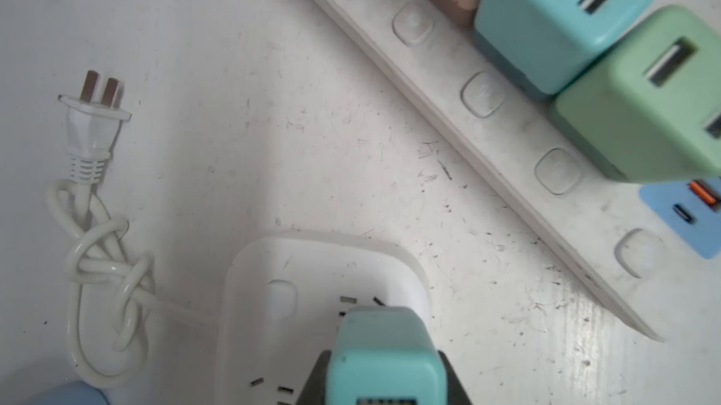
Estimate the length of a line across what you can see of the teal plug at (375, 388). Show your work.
Physical span ≈ 2.5 cm
Endpoints: (325, 388), (447, 388)
Span in pixels = 447 - 325 = 122 px
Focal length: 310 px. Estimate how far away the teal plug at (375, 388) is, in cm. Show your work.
Depth = focal length * physical span / span in pixels = 310 * 2.5 / 122 = 6.4 cm
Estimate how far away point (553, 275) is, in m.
0.152
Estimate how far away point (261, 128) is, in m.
0.178
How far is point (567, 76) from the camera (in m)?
0.098
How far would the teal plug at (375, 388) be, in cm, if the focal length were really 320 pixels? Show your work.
Depth = focal length * physical span / span in pixels = 320 * 2.5 / 122 = 6.6 cm
